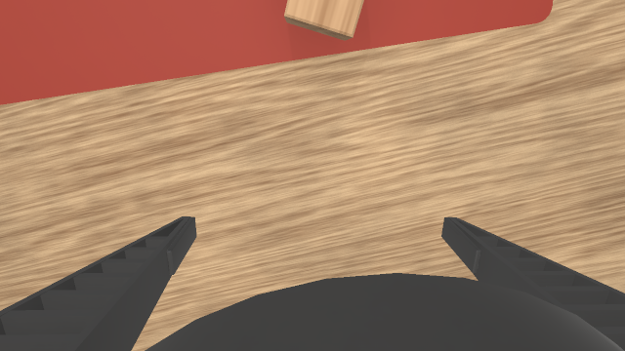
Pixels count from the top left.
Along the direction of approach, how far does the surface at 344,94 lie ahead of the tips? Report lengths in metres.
0.106 m

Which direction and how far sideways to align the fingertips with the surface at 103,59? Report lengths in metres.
left 0.129 m

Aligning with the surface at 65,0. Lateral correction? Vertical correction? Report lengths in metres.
left 0.144 m; up 0.097 m

